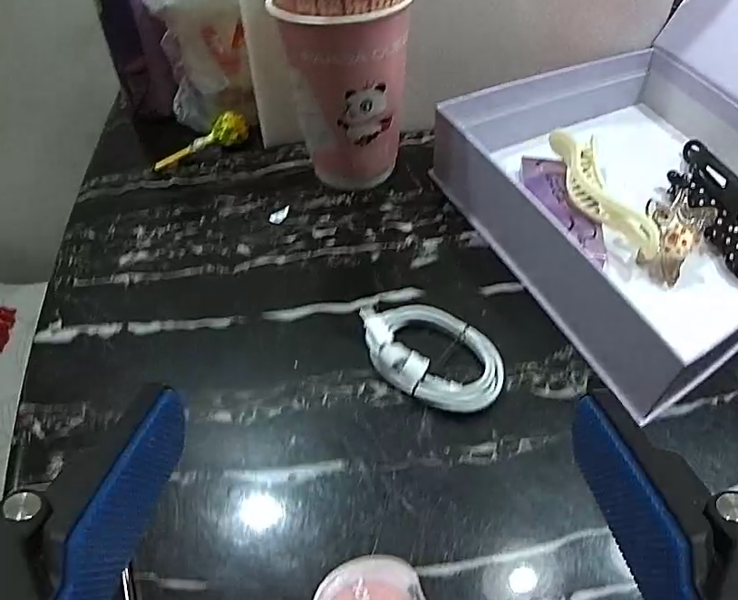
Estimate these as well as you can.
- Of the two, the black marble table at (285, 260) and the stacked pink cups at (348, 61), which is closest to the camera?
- The stacked pink cups
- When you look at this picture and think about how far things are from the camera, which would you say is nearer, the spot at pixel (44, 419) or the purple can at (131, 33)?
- The spot at pixel (44, 419)
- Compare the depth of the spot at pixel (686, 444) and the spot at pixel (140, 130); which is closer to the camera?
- The spot at pixel (686, 444)
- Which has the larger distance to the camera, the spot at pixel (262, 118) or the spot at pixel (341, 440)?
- The spot at pixel (262, 118)
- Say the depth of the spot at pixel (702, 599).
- Approximately 0.060 meters
